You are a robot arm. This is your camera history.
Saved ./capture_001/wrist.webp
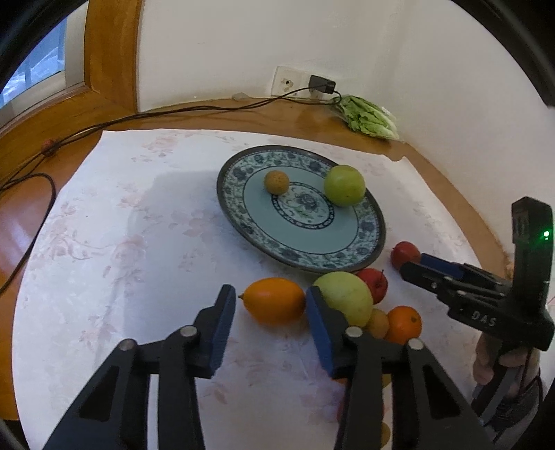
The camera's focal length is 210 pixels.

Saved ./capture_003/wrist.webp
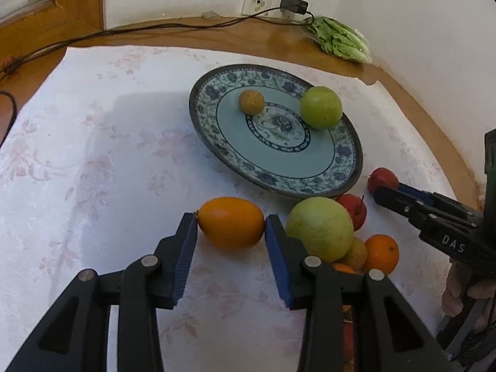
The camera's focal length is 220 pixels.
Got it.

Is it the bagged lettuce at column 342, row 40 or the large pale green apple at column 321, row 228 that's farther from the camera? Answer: bagged lettuce
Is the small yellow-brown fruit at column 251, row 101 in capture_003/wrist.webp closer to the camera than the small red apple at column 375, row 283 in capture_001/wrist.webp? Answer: No.
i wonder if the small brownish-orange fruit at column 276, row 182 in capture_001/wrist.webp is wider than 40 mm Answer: No.
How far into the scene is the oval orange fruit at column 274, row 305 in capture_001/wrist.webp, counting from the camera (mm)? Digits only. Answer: 115
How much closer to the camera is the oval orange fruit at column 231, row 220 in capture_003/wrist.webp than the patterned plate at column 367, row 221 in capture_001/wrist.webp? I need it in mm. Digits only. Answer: 102
